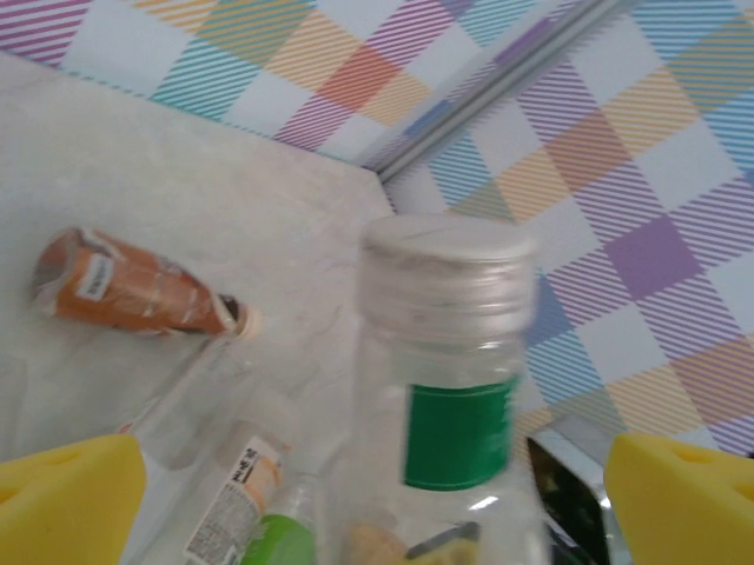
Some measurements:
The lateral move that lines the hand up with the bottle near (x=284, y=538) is 5.5 cm to the left.
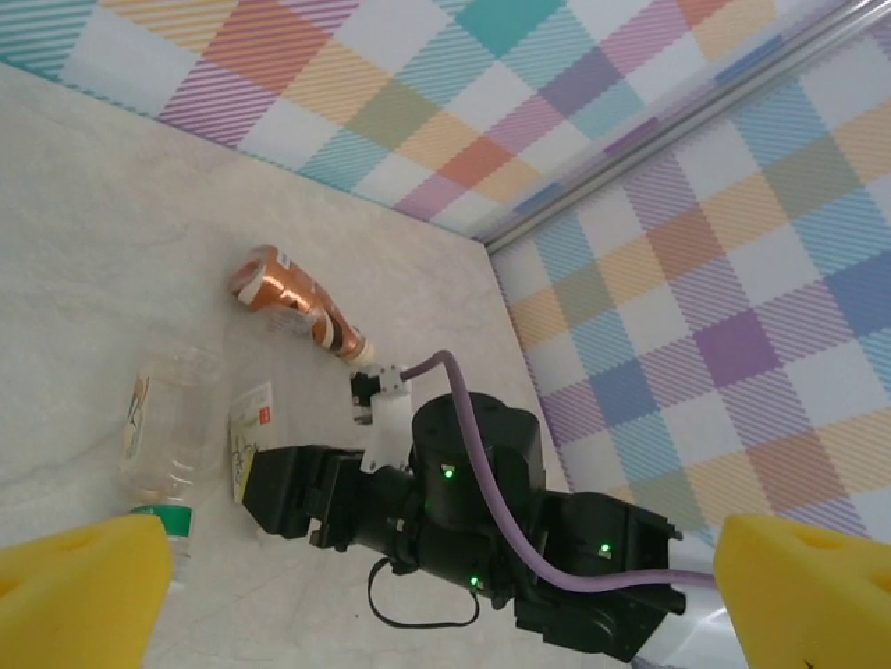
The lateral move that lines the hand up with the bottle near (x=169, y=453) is 18.2 cm to the left.
